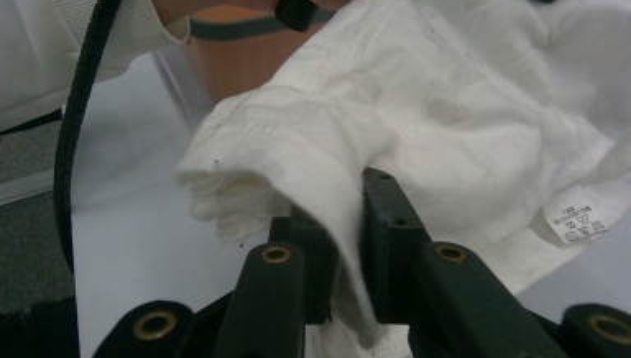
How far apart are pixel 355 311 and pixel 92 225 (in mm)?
238

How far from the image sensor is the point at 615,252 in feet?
0.815

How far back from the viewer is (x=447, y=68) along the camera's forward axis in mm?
155

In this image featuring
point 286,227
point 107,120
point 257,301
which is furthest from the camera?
point 107,120

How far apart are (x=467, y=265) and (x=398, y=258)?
0.55 inches

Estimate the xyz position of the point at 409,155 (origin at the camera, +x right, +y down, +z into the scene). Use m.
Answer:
(0.035, -0.009, 0.135)

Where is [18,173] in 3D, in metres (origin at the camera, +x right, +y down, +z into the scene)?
(-0.960, -0.019, 1.127)

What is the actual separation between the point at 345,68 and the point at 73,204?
239 mm

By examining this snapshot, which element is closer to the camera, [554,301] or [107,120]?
[554,301]

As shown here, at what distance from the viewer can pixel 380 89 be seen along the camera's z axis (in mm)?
148

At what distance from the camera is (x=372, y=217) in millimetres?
86

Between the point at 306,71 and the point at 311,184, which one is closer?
the point at 311,184

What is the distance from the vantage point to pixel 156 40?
23.2 cm

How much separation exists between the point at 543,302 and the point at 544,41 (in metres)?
0.154

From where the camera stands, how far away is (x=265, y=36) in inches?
12.04

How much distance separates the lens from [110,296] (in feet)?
0.716

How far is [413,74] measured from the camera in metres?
0.149

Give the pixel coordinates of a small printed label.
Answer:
(577, 220)

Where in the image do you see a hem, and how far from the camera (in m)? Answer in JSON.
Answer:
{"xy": [321, 178], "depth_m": 0.090}
